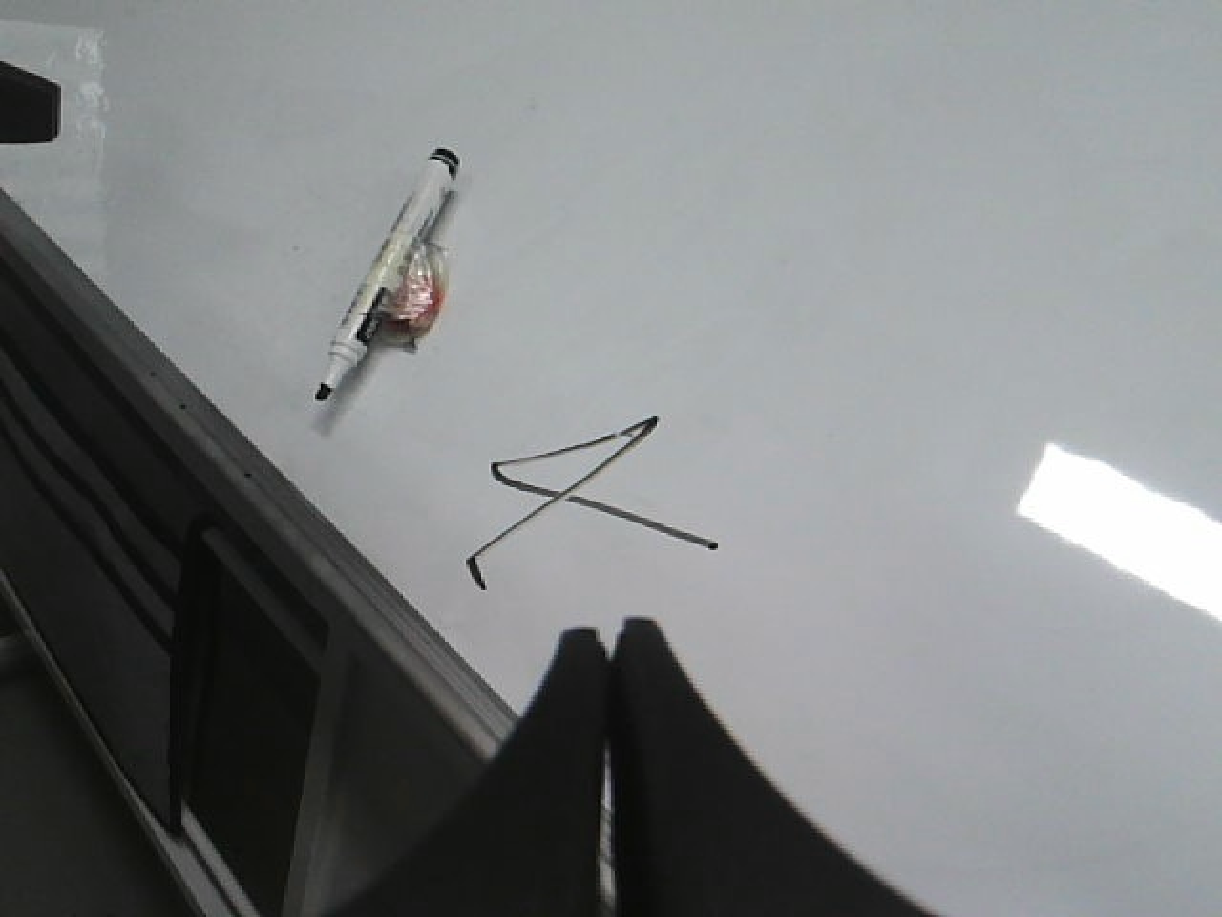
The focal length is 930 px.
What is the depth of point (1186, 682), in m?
0.287
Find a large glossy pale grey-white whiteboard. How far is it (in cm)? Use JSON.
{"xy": [892, 249], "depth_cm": 38.3}
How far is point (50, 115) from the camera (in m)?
0.366
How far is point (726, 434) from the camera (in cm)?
36.4
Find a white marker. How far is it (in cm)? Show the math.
Position in the image: (422, 209)
Edges: (320, 399), (450, 152)
Span in the image = √((450 − 320)² + (399 − 152)²) = 279 px
True span ≈ 13.8 cm
Depth = focal length × true span / span in the image = 930 × 13.8 / 279 = 46.0 cm
